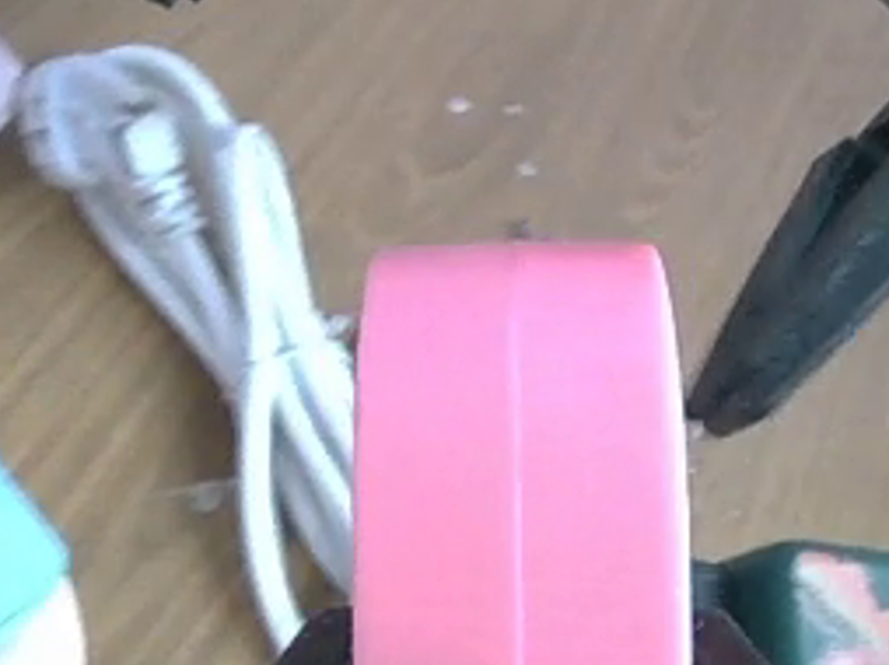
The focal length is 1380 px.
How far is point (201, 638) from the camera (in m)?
0.33
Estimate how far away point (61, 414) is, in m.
0.34
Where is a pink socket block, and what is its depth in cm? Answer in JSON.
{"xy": [526, 589], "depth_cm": 7.4}
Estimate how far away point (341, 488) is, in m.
0.33
